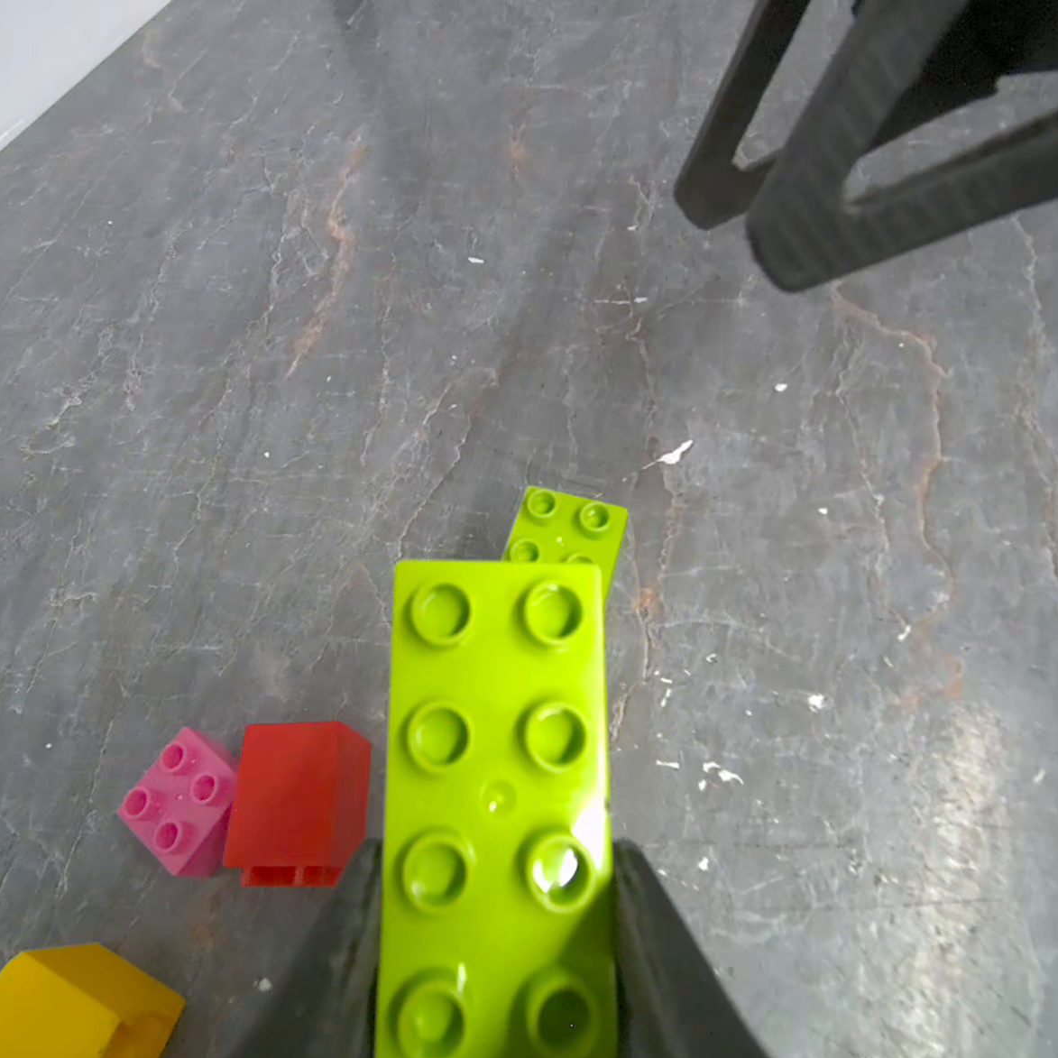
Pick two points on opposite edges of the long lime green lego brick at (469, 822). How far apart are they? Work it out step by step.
True size ≈ 3.1 cm
Edge pixels: (385, 822), (609, 822)
Apparent size = 609 − 385 = 224 px
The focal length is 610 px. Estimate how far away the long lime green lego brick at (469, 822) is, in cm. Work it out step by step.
Depth = focal length × true size / apparent size = 610 × 3.1 / 224 = 8.4 cm
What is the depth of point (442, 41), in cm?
42.0
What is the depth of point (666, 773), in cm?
20.1
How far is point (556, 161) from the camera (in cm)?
34.8
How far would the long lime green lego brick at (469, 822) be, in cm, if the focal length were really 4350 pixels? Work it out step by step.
Depth = focal length × true size / apparent size = 4350 × 3.1 / 224 = 60.2 cm
